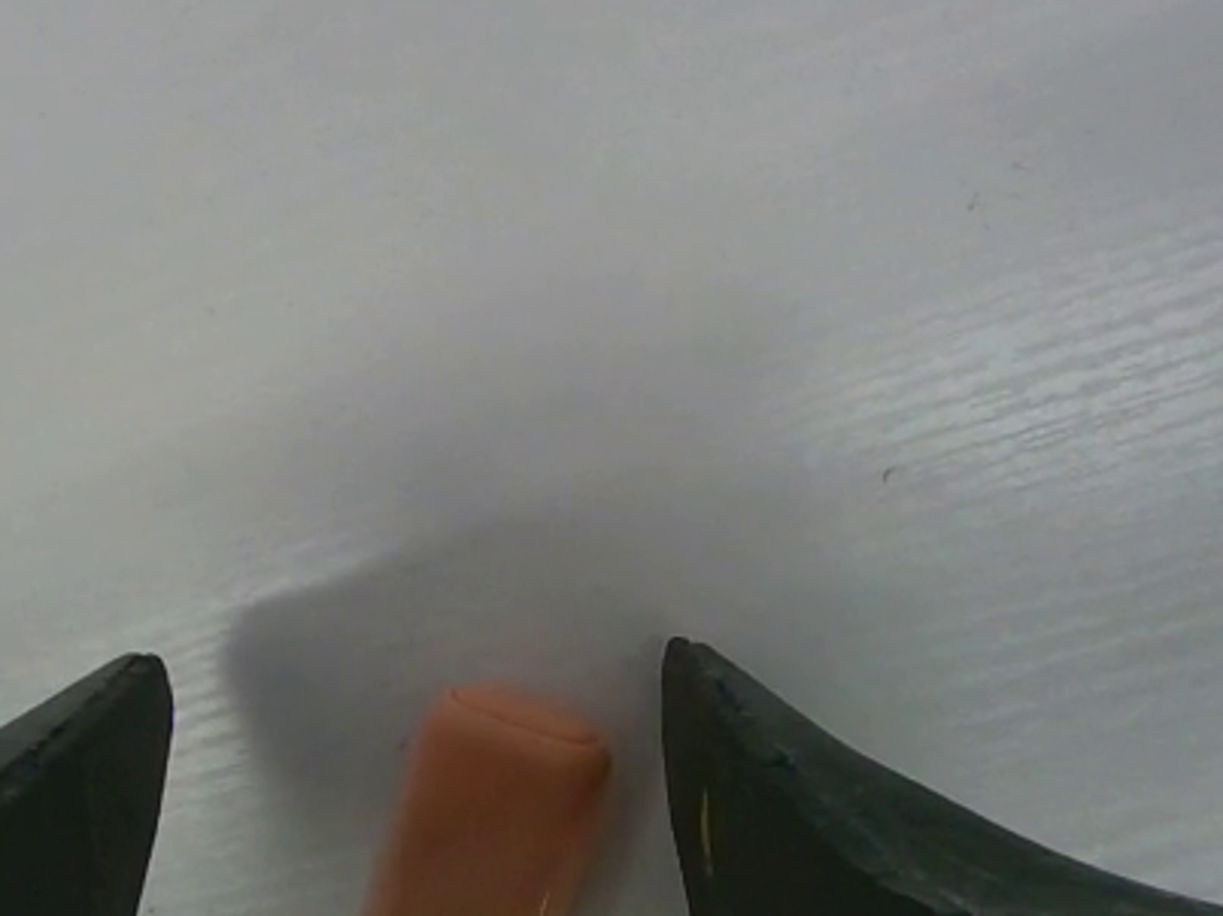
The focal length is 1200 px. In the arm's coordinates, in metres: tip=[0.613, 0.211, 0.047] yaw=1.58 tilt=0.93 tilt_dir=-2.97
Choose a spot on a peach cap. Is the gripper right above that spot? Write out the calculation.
Peach cap: pixel (499, 814)
Spot straight below the gripper: (432, 668)
Gap right in the picture ≈ 0.012 m
Gap up in the picture ≈ -0.016 m
Picture right, in the arm's axes = (cos(yaw), sin(yaw)) = (cos(1.58), sin(1.58)) = (-0.009, 1.000)
Picture up, in the arm's axes = (-sin(yaw), cos(yaw)) = (-1.000, -0.009)
Move = gap right × picture right + gap up × picture up = 0.012 × (-0.009, 1.000) + (-0.016) × (-1.000, -0.009) = (0.016, 0.012) m
Goal = tip + move = (0.613, 0.211) + (0.016, 0.012) = (0.629, 0.223) m
Length of the move = √(0.016² + 0.012²) = 0.02000 m
Lined up (within 0.02 m)? 0.02000 ≥ 0.02, so no
